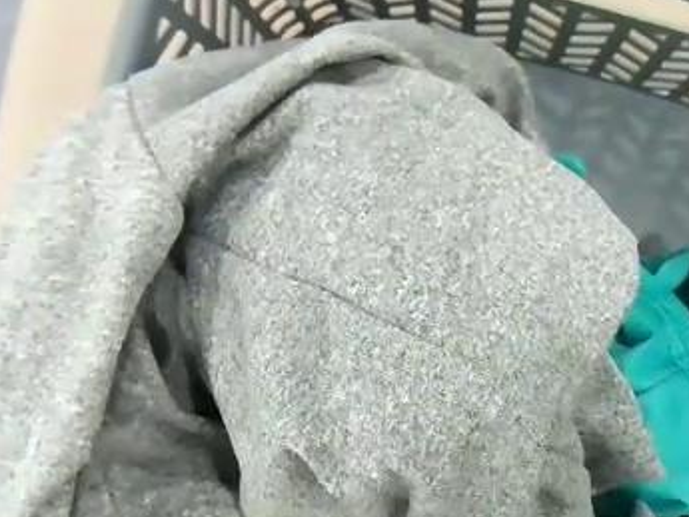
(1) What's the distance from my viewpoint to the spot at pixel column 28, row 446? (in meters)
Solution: Around 0.149 meters.
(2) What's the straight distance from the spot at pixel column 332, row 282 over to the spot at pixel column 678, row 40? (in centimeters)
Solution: The distance is about 14.5 centimeters.
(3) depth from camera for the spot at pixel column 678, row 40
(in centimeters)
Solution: The spot at pixel column 678, row 40 sits about 20.6 centimeters away.
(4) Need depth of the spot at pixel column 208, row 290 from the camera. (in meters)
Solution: 0.155 meters.
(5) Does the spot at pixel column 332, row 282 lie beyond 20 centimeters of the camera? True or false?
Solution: false
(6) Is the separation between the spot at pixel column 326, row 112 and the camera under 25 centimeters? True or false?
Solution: true
